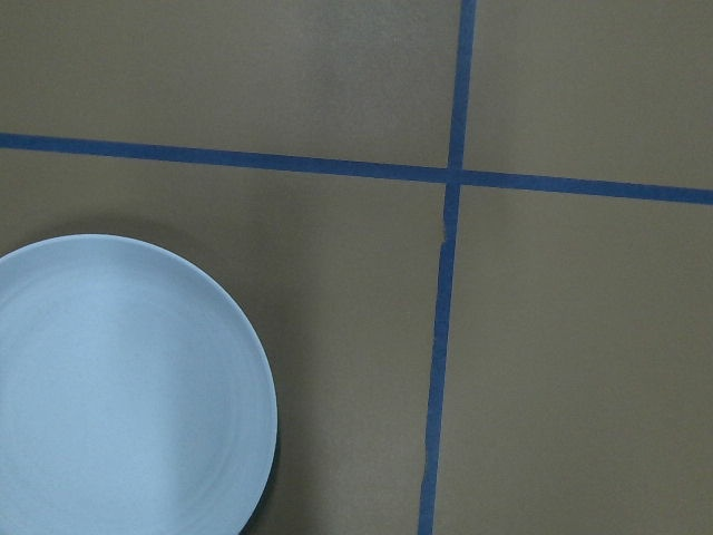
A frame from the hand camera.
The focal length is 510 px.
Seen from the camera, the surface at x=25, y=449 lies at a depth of 34 centimeters.
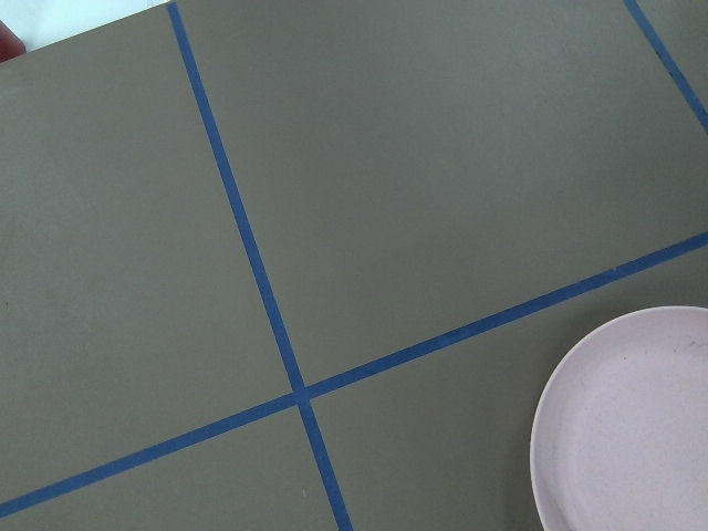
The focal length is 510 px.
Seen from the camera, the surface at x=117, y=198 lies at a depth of 45 centimeters.
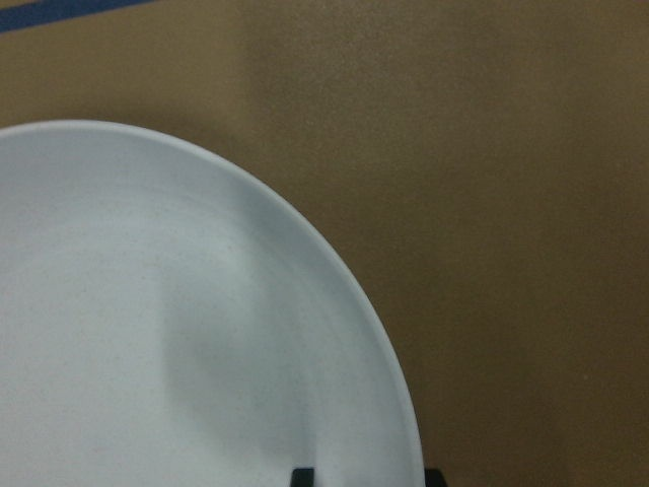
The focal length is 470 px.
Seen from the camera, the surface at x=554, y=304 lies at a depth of 16 centimeters.
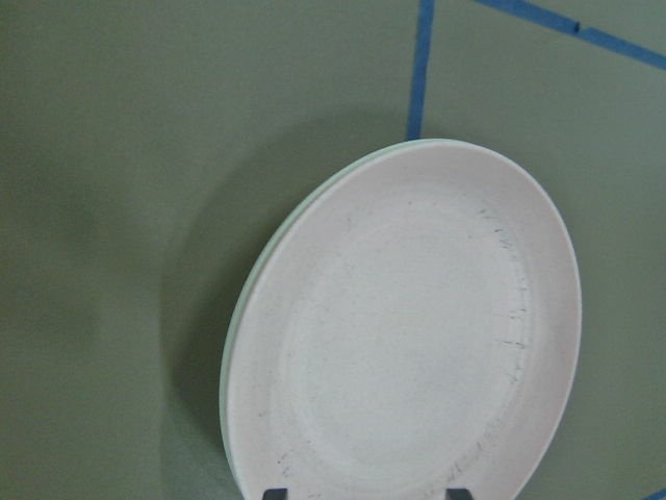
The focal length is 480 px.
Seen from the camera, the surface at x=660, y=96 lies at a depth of 36 centimeters.
